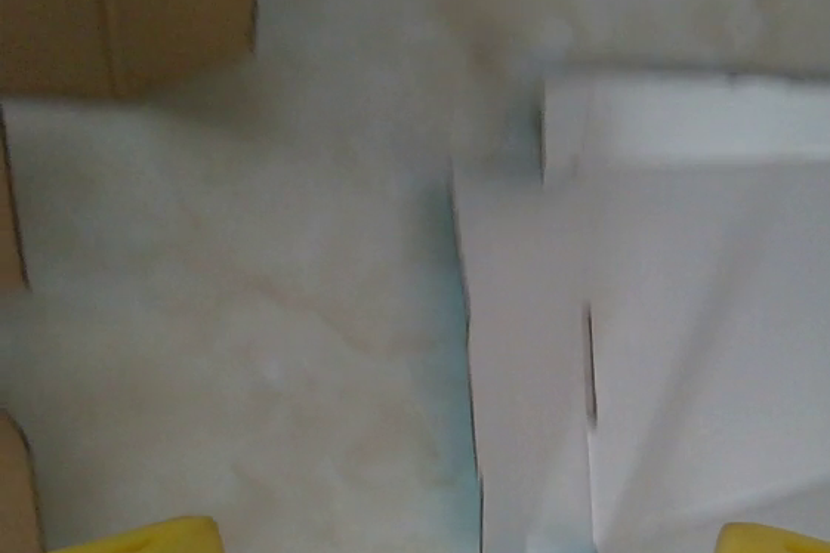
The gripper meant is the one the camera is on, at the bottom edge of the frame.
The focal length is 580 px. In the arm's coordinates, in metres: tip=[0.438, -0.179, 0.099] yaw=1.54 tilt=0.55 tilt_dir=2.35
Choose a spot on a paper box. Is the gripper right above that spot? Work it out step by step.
Paper box: at (707, 324)
Where the gripper would land: (357, 437)
Offset right in the picture ≈ 0.126 m
Offset up in the picture ≈ 0.032 m
Picture right, in the arm's axes = (cos(yaw), sin(yaw)) = (cos(1.54), sin(1.54)) = (0.031, 1.000)
Picture up, in the arm's axes = (-sin(yaw), cos(yaw)) = (-1.000, 0.031)
Move = offset right * picture right + offset up * picture up = 0.126 * (0.031, 1.000) + 0.032 * (-1.000, 0.031) = (-0.028, 0.127) m
Goal = tip + move = (0.438, -0.179) + (-0.028, 0.127) = (0.410, -0.052) m
Length of the move = sqrt((-0.028)^2 + 0.127^2) = 0.130 m
Lined up (within 0.02 m)? 0.130 >= 0.02, so no
